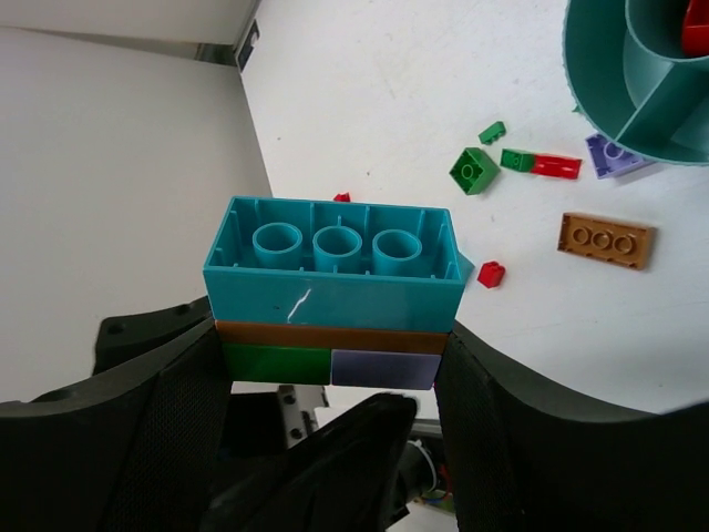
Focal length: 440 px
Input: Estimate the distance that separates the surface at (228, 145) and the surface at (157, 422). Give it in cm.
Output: 87.3 centimetres.
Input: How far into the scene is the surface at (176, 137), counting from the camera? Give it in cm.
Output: 82.1 centimetres.
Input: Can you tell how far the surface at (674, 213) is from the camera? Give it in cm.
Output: 29.5 centimetres.
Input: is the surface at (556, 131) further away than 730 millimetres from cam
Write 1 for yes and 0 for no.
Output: 0
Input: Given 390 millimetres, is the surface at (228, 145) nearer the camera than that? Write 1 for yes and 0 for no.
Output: 0
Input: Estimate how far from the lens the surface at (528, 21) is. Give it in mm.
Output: 354 millimetres.
